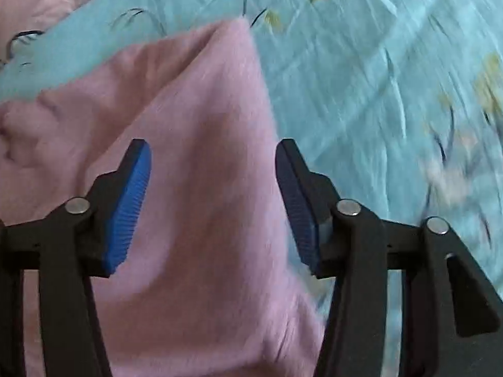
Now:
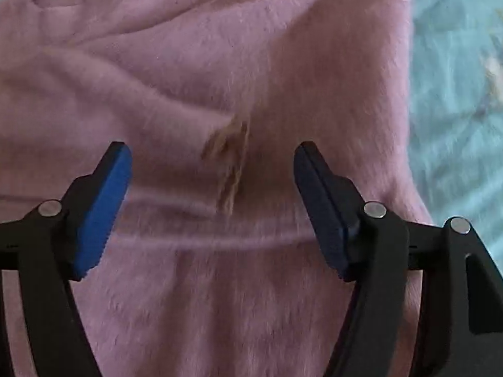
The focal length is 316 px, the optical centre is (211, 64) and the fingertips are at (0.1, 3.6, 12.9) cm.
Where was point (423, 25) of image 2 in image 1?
[349, 145]
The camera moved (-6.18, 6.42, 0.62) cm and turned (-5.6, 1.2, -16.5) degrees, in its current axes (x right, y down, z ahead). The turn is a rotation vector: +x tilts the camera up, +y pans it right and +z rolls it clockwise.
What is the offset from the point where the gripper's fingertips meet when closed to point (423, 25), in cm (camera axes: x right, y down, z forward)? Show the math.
Same point in image 1: (349, 145)
Lens distortion: too large to triangulate
Depth ≈ 14.2 cm
Right of the camera ≈ 11.5 cm
Down from the camera ≈ -2.1 cm
Offset = (right, down, depth) − fingertips = (11.5, -2.1, 14.2) − (0.1, 3.6, 12.9) = (11.4, -5.7, 1.3) cm
Is that point where the fingertips would close? no
